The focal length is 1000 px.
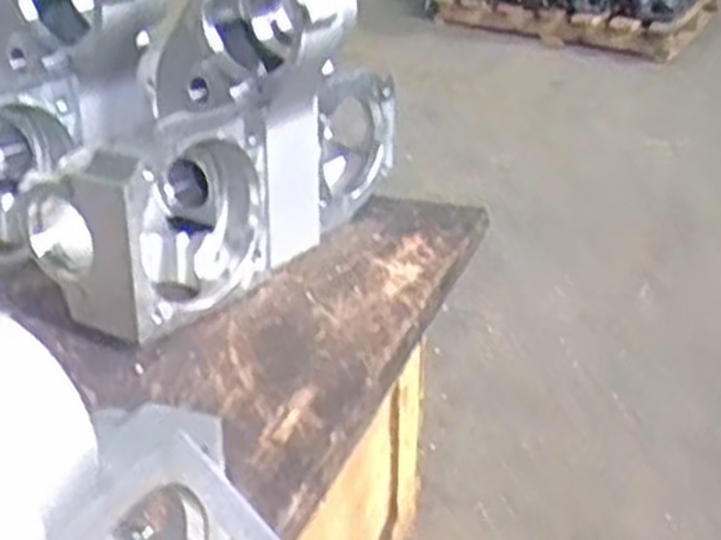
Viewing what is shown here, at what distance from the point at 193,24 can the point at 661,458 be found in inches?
41.24

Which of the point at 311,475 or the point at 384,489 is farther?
the point at 384,489

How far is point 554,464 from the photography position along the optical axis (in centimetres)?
155.8

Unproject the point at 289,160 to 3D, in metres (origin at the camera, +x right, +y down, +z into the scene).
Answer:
(-0.074, -0.115, 1.062)

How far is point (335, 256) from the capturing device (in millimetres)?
1087

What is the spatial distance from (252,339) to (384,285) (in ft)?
0.525

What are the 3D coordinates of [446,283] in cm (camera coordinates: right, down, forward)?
(9.1, 1.5, 105.2)

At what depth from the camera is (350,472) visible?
46.84 inches

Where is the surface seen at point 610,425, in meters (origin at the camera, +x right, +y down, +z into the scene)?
(0.427, 0.266, 1.683)

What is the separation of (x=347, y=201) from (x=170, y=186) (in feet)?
0.679

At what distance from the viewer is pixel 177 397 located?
2.821 feet

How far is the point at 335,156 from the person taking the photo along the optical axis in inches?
48.57

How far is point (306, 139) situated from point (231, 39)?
0.410 feet

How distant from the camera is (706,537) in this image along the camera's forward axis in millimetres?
1405

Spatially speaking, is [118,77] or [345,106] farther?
[345,106]

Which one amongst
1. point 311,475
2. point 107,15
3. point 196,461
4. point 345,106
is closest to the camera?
point 196,461

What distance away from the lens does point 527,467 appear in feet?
5.116

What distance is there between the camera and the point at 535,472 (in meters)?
1.544

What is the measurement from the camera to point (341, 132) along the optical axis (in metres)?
1.227

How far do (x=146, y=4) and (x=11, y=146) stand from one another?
222 mm

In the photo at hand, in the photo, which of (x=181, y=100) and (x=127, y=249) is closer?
(x=127, y=249)

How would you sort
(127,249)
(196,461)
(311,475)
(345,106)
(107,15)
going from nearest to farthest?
(196,461) → (311,475) → (127,249) → (107,15) → (345,106)

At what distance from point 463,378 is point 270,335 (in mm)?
838
